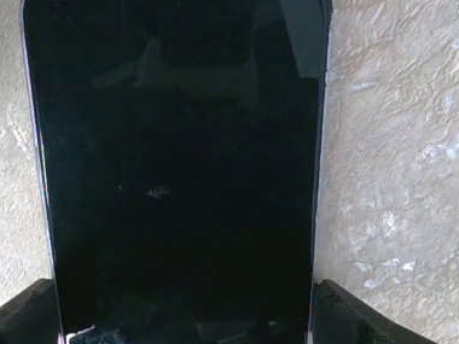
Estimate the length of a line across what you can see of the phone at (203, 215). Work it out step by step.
True span ~ 7.0 cm
Edges: (47, 218), (314, 213)
Apparent span = sqrt((314 - 47)**2 + (218 - 213)**2) = 267 px
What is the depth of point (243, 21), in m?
0.12
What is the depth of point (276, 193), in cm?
13.6
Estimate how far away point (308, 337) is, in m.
0.15
